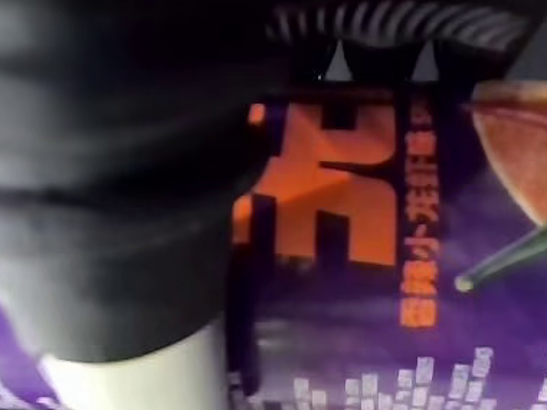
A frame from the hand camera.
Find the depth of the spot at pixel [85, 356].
Approximately 61 mm
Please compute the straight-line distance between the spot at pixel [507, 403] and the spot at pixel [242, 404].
Approximately 49 mm
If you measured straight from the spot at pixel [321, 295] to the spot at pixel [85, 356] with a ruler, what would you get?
Approximately 37 mm
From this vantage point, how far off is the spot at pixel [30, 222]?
Approximately 51 mm
